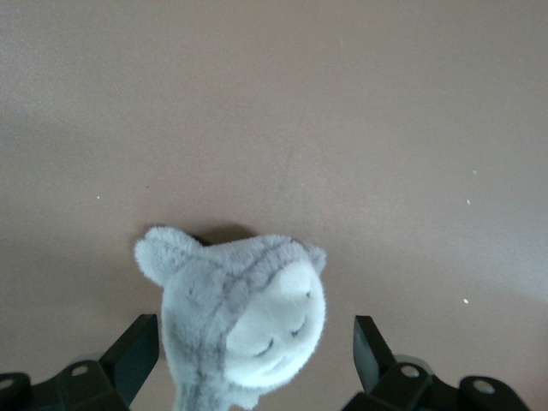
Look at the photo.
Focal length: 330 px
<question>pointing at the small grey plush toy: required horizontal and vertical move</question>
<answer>0.2 inches left, 0.8 inches up.</answer>
